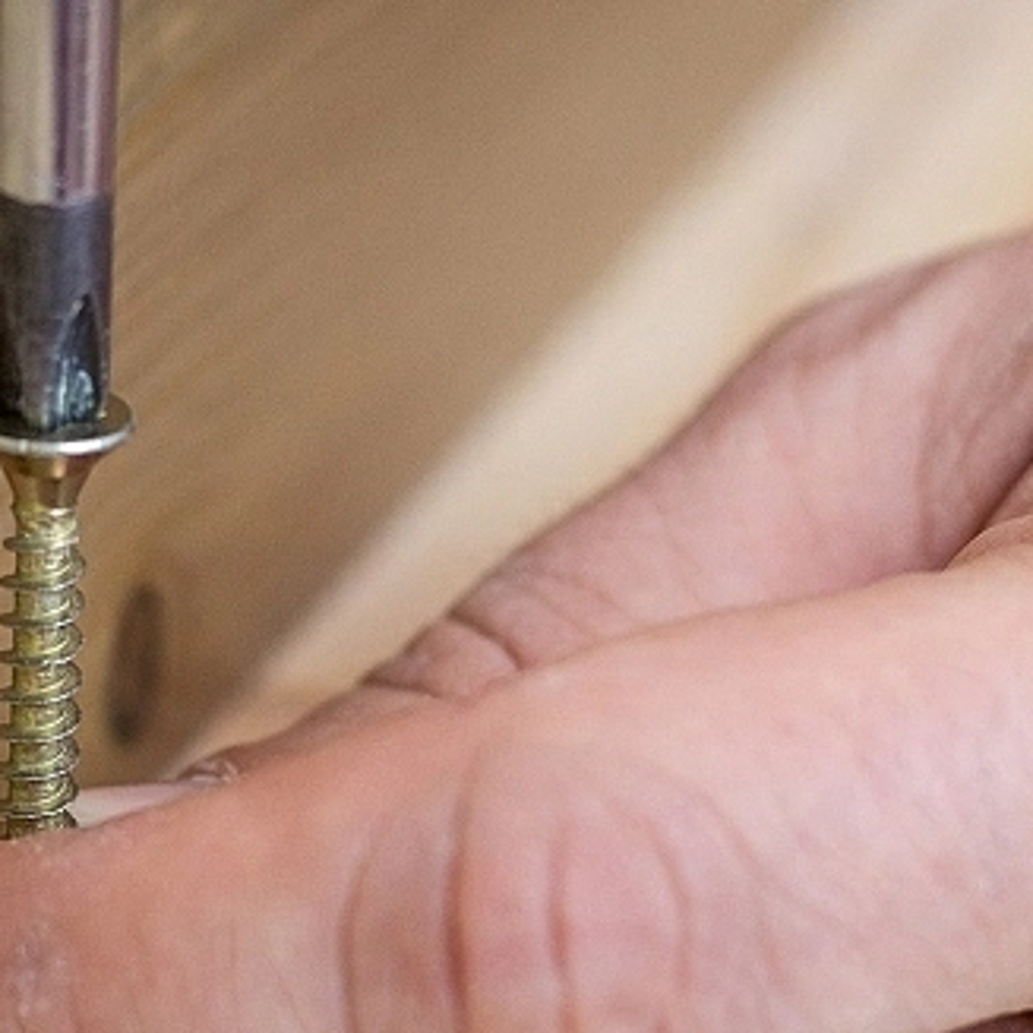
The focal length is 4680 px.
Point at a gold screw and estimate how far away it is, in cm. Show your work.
Location: (42, 611)
Endpoints: (33, 835), (48, 434)
Size in the image = sqrt((48 - 33)**2 + (835 - 434)**2) = 401 px
Physical size ~ 2.1 cm
Distance = focal length * physical size / size in the image = 4680 * 2.1 / 401 = 24.5 cm
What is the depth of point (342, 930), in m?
0.23
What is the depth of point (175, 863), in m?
0.23
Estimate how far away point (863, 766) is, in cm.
22.7
